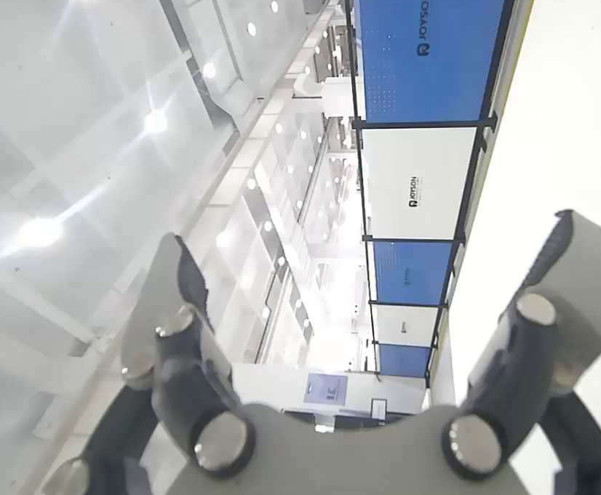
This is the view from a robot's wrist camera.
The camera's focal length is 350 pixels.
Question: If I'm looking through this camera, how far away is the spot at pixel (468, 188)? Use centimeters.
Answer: 277.0cm

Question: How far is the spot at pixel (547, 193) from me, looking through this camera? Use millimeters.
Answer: 290mm

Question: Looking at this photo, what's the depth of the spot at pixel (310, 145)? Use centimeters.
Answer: 768.1cm

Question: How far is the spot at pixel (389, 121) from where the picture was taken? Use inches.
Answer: 94.6in

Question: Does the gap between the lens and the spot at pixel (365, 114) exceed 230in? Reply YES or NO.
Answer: NO

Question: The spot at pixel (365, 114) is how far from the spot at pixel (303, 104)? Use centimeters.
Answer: 532.1cm

